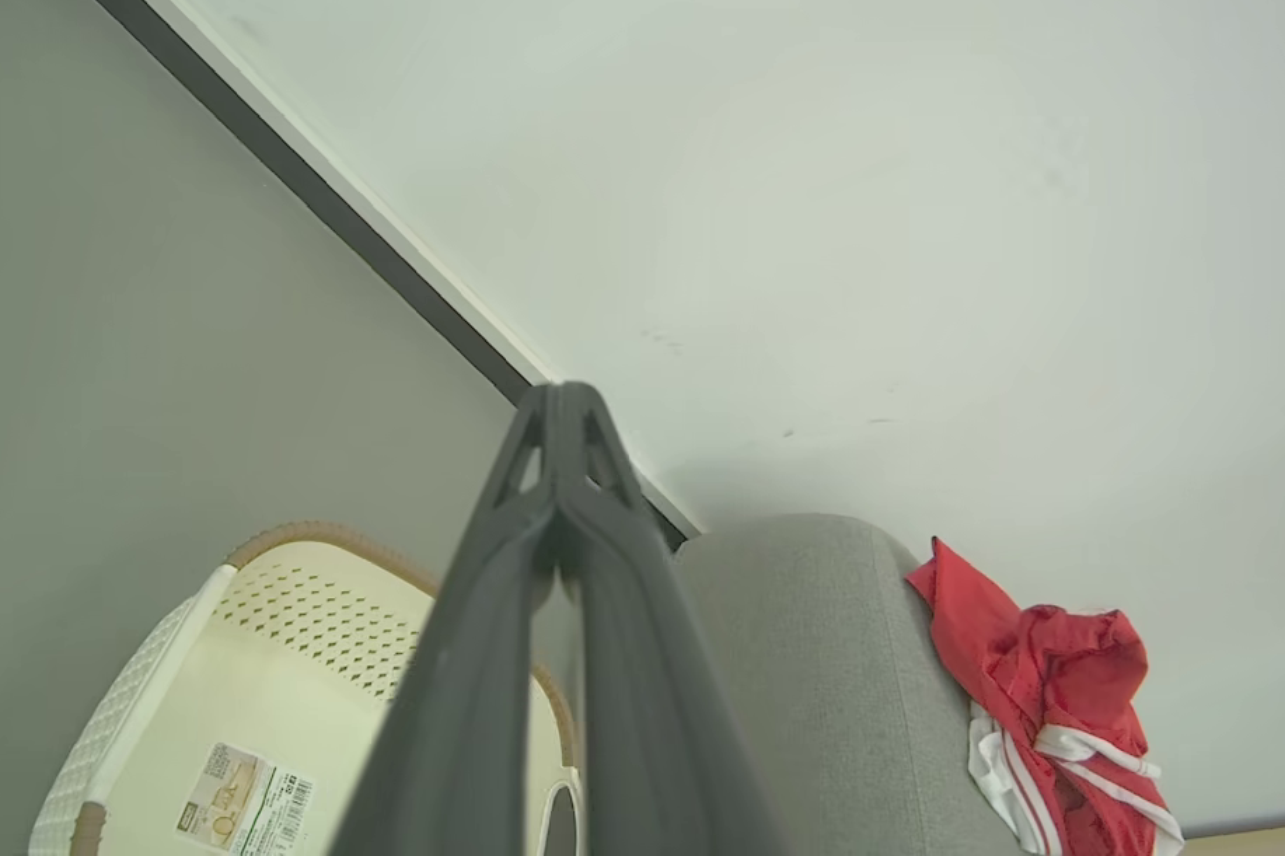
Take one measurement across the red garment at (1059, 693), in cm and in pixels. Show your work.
Real size ≈ 12.1 cm
Opposite edges: (994, 722), (1146, 656)
Size in the image = √((1146 − 994)² + (722 − 656)²) = 166 px
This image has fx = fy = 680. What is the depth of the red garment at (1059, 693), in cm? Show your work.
Distance from the camera = focal length × real size ÷ size in the image = 680 × 12.1 ÷ 166 = 49.6 cm
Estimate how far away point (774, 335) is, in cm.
68.4
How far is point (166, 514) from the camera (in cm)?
47.5
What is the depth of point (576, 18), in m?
0.53
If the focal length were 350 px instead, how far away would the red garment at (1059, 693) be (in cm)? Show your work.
Distance from the camera = focal length × real size ÷ size in the image = 350 × 12.1 ÷ 166 = 25.5 cm
